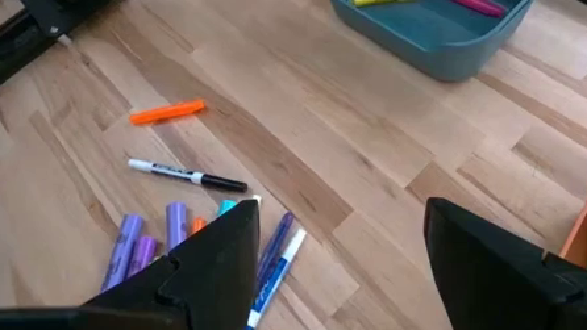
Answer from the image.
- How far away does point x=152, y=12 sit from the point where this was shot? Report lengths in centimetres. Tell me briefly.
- Along the camera's viewing axis, point x=152, y=12 is 55.8 cm out.
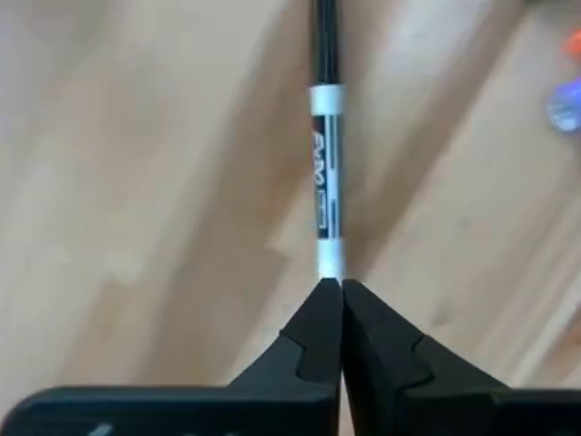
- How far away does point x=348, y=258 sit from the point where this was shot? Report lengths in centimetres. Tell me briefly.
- Along the camera's viewing axis, point x=348, y=258 is 18.5 cm out.
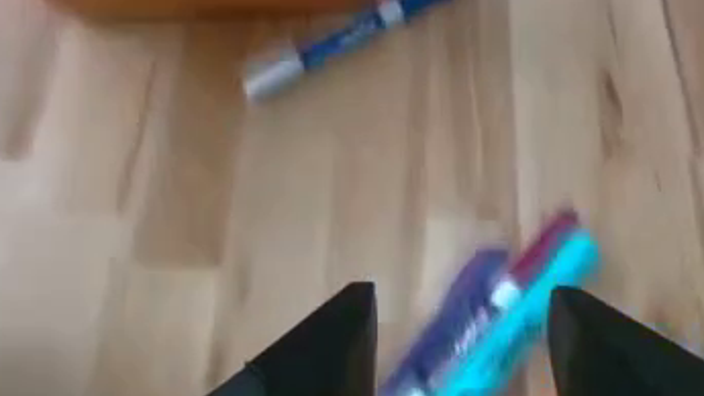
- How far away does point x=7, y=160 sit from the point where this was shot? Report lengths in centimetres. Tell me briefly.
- Along the camera's viewing axis, point x=7, y=160 is 30.6 cm out.
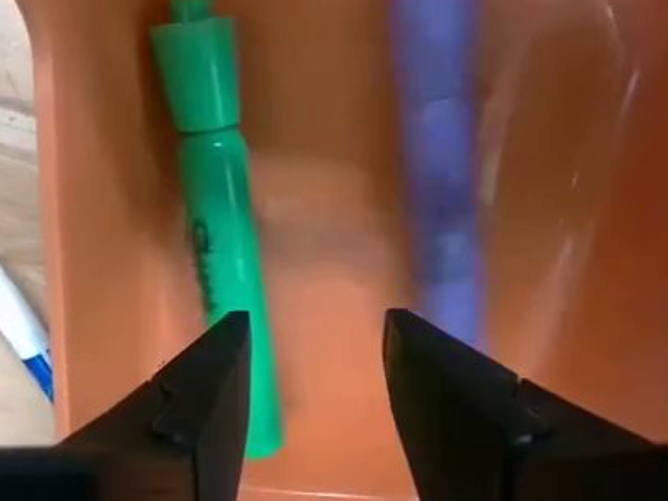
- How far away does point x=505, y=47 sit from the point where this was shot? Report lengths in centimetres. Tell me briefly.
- Along the camera's viewing axis, point x=505, y=47 is 13.6 cm out.
